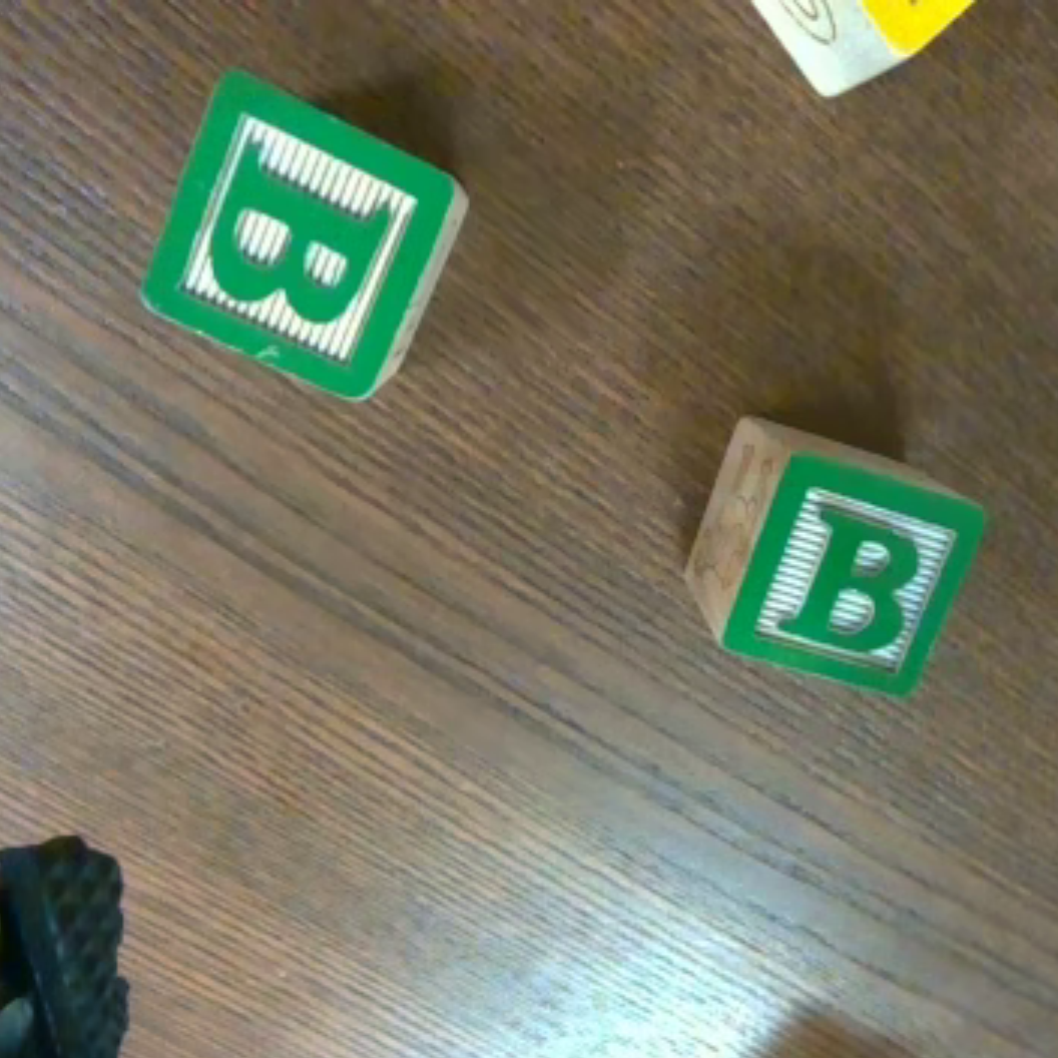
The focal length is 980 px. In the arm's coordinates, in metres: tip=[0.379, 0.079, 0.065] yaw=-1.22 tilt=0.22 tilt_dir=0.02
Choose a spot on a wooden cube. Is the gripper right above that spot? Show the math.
Wooden cube: pixel (870, 46)
Where the gripper would land: (564, 635)
Gap right in the picture ~ 0.038 m
Gap up in the picture ~ 0.086 m
Picture right, in the arm's axes = (cos(yaw), sin(yaw)) = (cos(-1.22), sin(-1.22)) = (0.344, -0.939)
Picture up, in the arm's axes = (-sin(yaw), cos(yaw)) = (0.939, 0.344)
Move = gap right * picture right + gap up * picture up = 0.038 * (0.344, -0.939) + 0.086 * (0.939, 0.344) = (0.094, -0.006) m
New position = tip + move = (0.379, 0.079) + (0.094, -0.006) = (0.473, 0.073) m
Distance to move = sqrt(0.094**2 + (-0.006)**2) = 0.094 m
Lined up (within 0.02 m)? 0.094 >= 0.02, so no
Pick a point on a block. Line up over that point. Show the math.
Block: pixel (308, 238)
Where the gripper would land: (564, 635)
Gap right in the picture ~ -0.031 m
Gap up in the picture ~ 0.063 m
Picture right, in the arm's axes = (cos(yaw), sin(yaw)) = (cos(-1.22), sin(-1.22)) = (0.344, -0.939)
Picture up, in the arm's axes = (-sin(yaw), cos(yaw)) = (0.939, 0.344)
Move = gap right * picture right + gap up * picture up = -0.031 * (0.344, -0.939) + 0.063 * (0.939, 0.344) = (0.048, 0.051) m
New position = tip + move = (0.379, 0.079) + (0.048, 0.051) = (0.427, 0.130) m
Distance to move = sqrt(0.048**2 + 0.051**2) = 0.070 m
Lined up already (within 0.02 m)? 0.070 >= 0.02, so no
